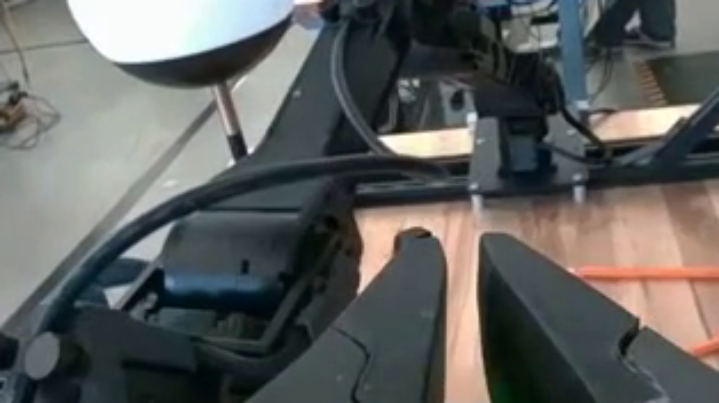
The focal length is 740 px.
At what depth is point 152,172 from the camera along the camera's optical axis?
3.33 m

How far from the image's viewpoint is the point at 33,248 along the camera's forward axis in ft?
9.60

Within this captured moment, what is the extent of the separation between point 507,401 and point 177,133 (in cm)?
369.1

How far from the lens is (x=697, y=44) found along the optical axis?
3.21 meters

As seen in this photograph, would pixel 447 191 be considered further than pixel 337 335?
Yes

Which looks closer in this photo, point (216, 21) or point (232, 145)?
point (216, 21)

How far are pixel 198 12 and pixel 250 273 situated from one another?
37.8cm

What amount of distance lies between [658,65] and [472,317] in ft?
9.24

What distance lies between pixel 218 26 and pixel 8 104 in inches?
166.51

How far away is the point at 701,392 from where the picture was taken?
6.2 centimetres

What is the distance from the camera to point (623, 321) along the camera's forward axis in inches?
3.00

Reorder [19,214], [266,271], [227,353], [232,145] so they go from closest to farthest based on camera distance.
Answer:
[227,353]
[266,271]
[232,145]
[19,214]

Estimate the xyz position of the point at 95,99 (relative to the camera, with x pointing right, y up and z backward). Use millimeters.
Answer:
(-1528, 598, -4367)

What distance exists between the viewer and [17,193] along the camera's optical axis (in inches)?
134.98

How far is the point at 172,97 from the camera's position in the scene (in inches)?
163.15

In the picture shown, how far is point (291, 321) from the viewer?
270 mm

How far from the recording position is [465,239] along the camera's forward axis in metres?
0.75

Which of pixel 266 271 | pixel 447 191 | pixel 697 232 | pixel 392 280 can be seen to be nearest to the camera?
pixel 392 280

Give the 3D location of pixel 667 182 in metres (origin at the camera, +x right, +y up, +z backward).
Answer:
(0.323, 0.020, -0.759)

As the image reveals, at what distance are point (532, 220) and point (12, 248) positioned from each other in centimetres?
268.0

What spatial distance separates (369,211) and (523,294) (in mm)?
756

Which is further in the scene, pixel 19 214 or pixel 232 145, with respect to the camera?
pixel 19 214

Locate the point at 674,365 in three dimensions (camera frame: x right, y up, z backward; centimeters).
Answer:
(2.8, -1.5, -6.6)
